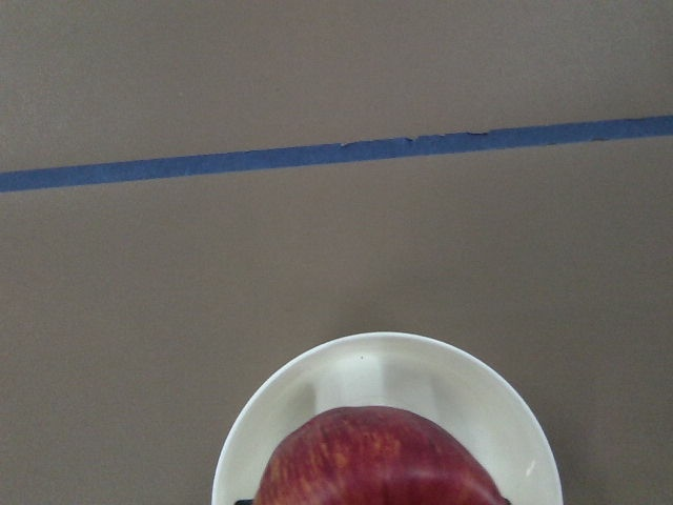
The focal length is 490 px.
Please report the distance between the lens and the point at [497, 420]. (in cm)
20.3 cm
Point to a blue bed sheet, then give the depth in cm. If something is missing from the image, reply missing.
missing
